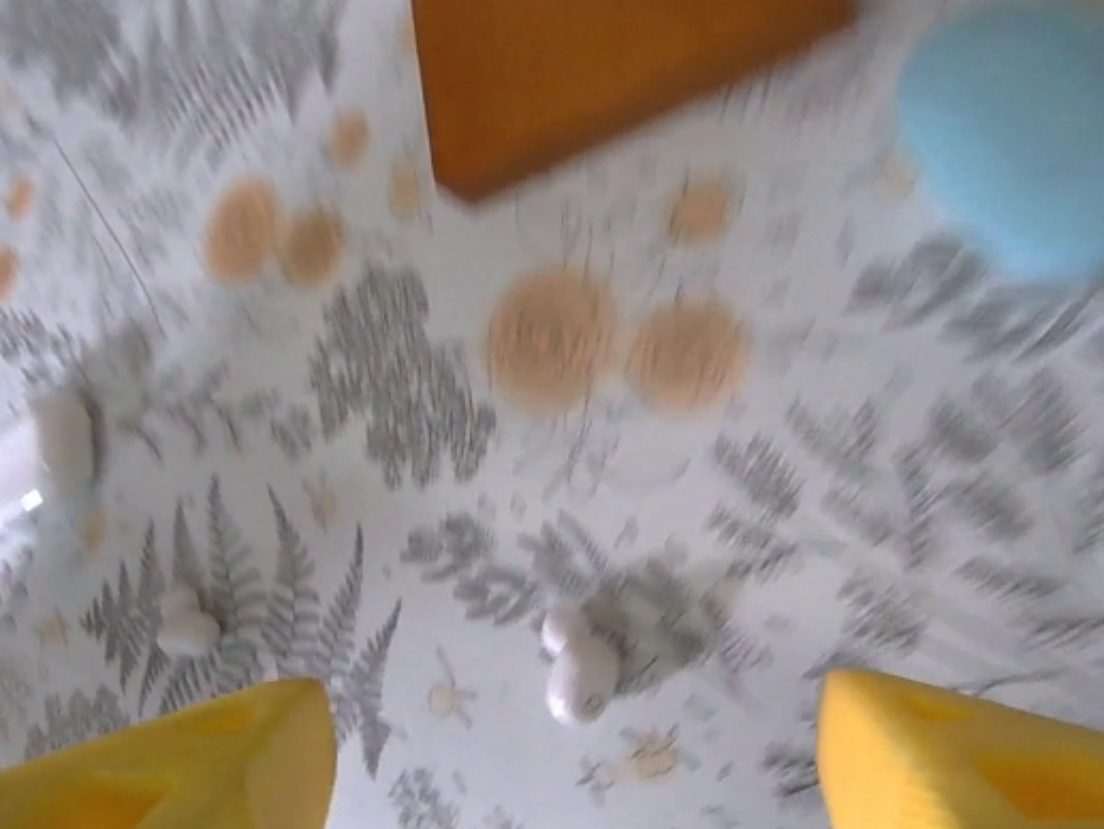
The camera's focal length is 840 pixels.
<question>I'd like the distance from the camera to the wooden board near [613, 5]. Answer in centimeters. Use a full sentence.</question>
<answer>The wooden board near [613, 5] appears at a camera distance of 22.2 cm.</answer>
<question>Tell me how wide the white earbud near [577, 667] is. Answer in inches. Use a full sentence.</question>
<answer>The true width of the white earbud near [577, 667] is 0.6 in.</answer>
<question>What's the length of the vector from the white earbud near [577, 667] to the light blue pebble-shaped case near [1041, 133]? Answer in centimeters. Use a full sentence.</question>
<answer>The real-world distance between the white earbud near [577, 667] and the light blue pebble-shaped case near [1041, 133] is approximately 14.9 cm.</answer>
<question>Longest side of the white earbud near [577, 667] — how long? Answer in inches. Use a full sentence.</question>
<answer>The longest visible dimension of the white earbud near [577, 667] is 1.1 in.</answer>
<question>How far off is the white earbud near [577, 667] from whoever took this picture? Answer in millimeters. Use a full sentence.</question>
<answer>From the lens, the white earbud near [577, 667] is about 197 mm away.</answer>
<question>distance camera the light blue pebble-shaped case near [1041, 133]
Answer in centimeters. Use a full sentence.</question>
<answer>The range from the camera to the light blue pebble-shaped case near [1041, 133] is 15.5 cm.</answer>
